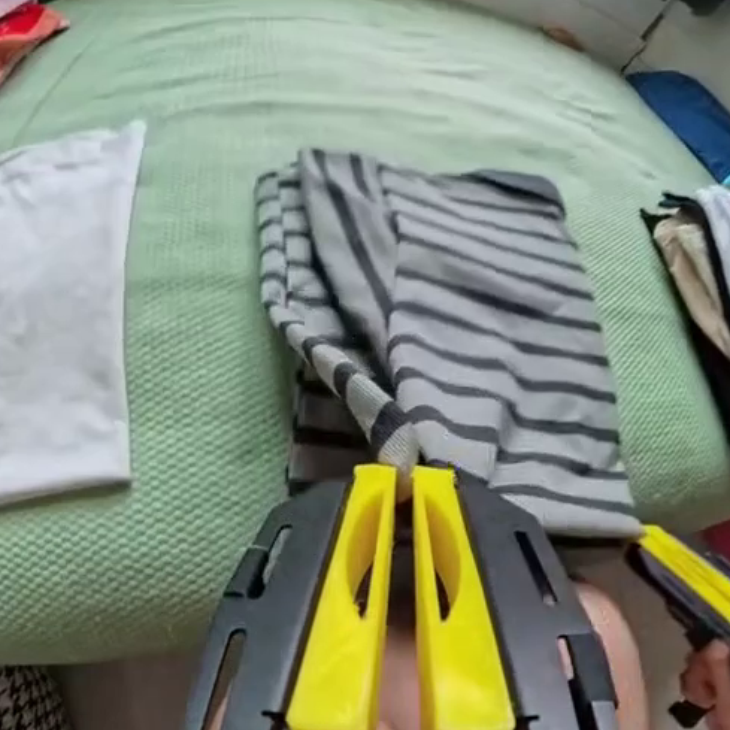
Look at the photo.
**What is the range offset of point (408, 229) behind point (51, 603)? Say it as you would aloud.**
twenty centimetres

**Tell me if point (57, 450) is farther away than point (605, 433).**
no

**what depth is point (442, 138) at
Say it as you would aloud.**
fifty-six centimetres

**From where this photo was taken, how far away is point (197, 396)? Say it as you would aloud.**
thirty-one centimetres

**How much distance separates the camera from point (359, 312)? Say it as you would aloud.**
thirty-five centimetres

